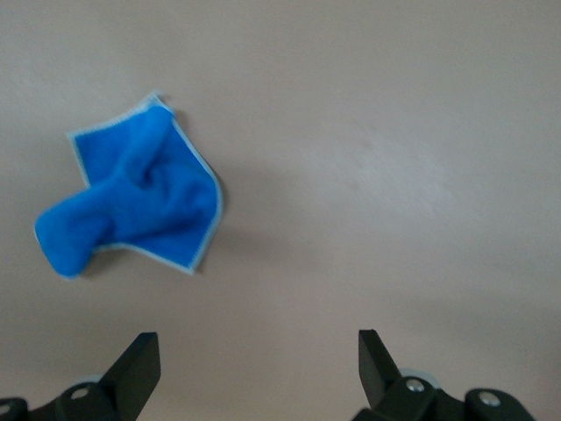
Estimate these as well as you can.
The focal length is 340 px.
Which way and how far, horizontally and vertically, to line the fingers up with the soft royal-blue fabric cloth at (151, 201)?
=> left: 12.1 cm, then up: 4.9 cm
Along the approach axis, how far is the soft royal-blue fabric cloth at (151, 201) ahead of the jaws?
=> 18.8 cm
